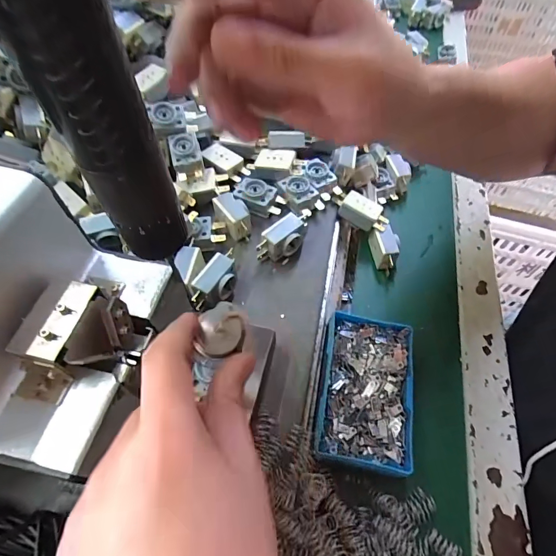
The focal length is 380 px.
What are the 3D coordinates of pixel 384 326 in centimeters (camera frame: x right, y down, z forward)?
(9.2, 4.2, 32.1)

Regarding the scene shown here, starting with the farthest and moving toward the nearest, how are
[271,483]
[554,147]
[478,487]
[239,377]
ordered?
[554,147], [478,487], [271,483], [239,377]

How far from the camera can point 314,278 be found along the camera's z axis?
336mm

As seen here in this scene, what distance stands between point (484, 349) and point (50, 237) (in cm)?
34.9

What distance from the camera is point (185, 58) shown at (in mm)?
151

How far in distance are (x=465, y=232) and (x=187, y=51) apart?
34.7 centimetres

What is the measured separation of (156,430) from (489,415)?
273mm

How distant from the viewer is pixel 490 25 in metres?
1.17

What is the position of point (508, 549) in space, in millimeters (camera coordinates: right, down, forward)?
(157, 184, 252)

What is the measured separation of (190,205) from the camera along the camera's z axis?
342 mm

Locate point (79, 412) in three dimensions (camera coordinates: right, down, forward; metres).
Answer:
(-0.102, 0.069, 0.201)

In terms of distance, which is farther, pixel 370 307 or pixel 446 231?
pixel 446 231

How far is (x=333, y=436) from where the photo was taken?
10.98 inches

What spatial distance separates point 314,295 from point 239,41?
218 mm

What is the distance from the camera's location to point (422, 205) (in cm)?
42.3

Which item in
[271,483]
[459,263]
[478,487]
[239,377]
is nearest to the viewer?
[239,377]

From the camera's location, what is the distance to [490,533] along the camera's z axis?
257 millimetres

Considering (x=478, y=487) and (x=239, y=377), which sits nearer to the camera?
(x=239, y=377)

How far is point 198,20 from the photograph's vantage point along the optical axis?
0.15 m

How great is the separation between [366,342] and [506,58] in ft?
4.38

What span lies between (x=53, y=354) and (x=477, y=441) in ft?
0.97

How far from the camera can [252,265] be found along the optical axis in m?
0.34
